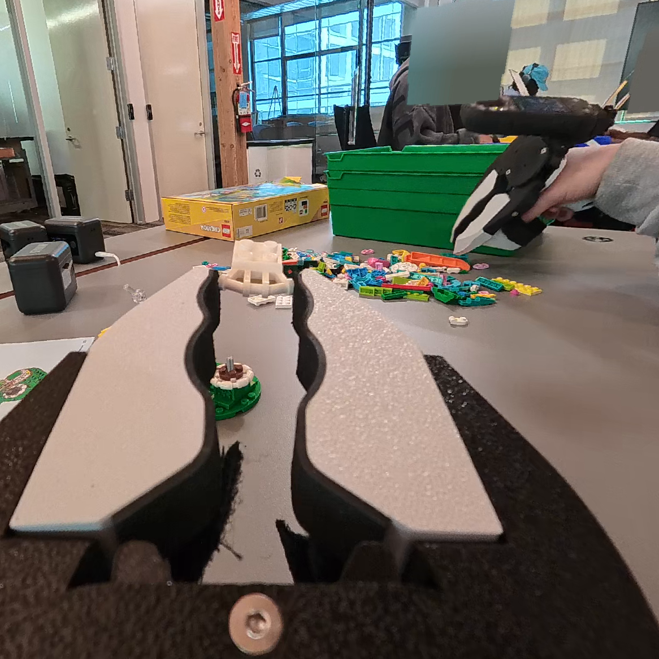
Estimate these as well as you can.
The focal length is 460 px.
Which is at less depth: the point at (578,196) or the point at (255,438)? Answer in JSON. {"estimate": "point at (255,438)"}
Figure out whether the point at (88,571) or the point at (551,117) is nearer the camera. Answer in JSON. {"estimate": "point at (88,571)"}
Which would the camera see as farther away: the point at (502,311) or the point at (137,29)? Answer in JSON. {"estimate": "point at (137,29)"}
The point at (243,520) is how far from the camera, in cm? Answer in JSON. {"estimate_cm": 20.6}
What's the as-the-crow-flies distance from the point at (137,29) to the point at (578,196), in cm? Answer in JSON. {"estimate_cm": 505.7}
